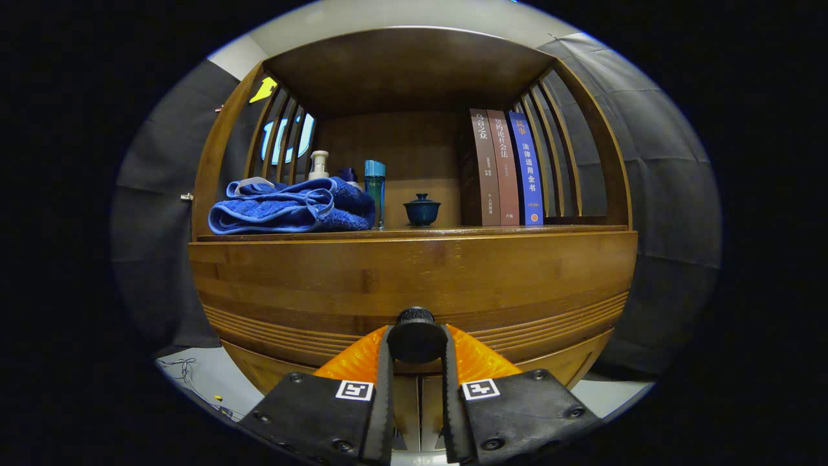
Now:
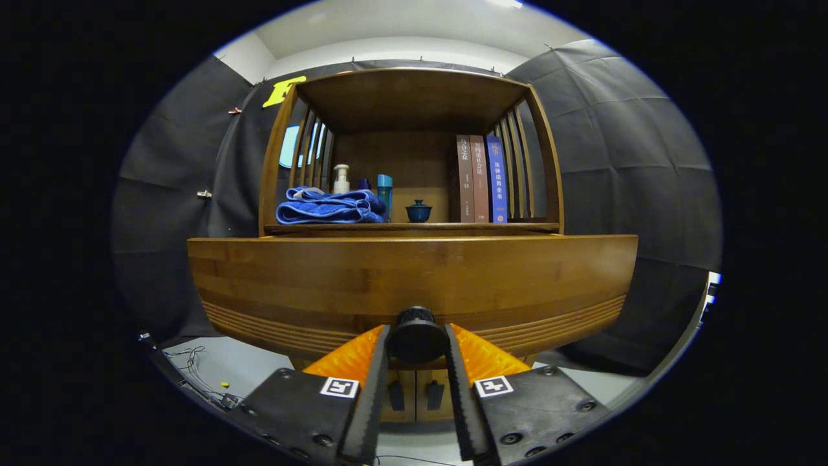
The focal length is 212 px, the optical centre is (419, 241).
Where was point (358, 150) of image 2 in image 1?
[346, 136]
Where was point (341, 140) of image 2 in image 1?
[325, 126]
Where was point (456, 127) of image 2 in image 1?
[465, 106]
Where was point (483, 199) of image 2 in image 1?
[511, 191]
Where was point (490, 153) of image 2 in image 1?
[515, 131]
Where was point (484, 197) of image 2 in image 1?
[513, 189]
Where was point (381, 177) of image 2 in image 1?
[370, 164]
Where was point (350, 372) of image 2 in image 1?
on the gripper
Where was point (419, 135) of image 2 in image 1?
[420, 116]
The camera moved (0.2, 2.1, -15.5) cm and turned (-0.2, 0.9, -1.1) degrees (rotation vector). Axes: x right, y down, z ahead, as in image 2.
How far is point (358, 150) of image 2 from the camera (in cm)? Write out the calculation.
In image 1: (346, 136)
Lens distortion: too large to triangulate
Depth ~ 63.7 cm
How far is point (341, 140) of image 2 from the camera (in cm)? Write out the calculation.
In image 1: (325, 126)
Lens distortion: too large to triangulate
Depth ~ 62.9 cm
